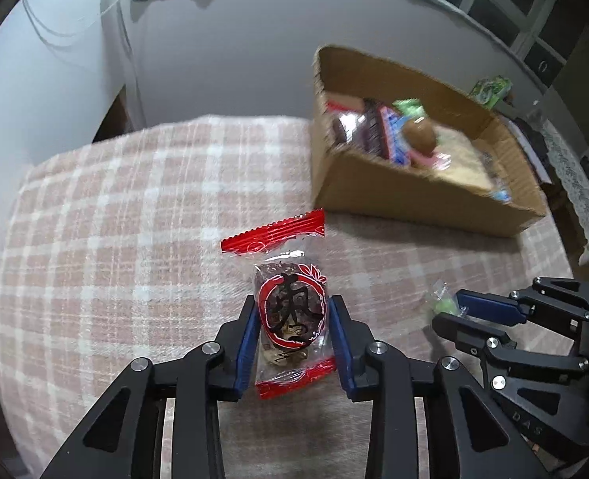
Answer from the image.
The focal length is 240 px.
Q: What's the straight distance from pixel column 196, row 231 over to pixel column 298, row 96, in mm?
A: 616 millimetres
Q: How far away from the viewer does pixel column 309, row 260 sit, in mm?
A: 112 millimetres
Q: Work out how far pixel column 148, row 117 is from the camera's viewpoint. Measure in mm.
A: 554 millimetres
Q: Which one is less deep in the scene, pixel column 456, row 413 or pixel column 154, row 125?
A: pixel column 456, row 413
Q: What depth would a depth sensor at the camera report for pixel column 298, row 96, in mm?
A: 612 millimetres
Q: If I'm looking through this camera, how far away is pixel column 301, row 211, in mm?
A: 174 millimetres
